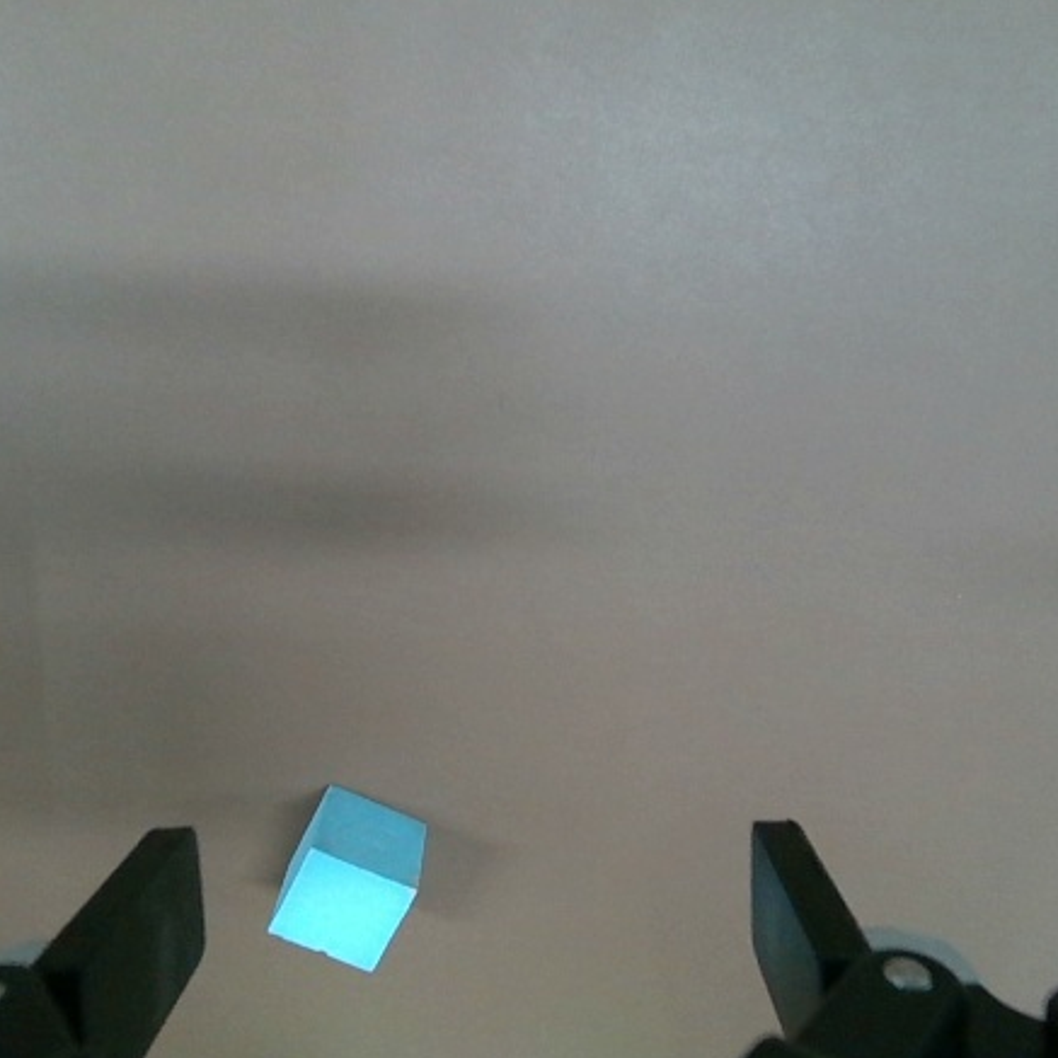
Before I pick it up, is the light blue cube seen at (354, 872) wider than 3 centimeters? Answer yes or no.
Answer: Yes
